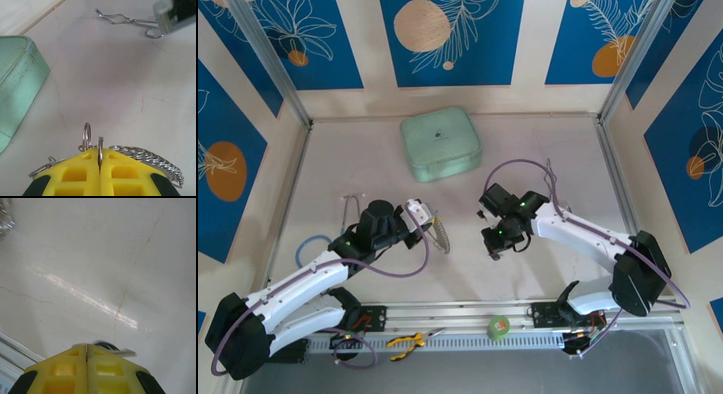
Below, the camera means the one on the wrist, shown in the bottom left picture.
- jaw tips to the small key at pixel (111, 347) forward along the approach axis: 74 mm
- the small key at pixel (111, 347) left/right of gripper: right
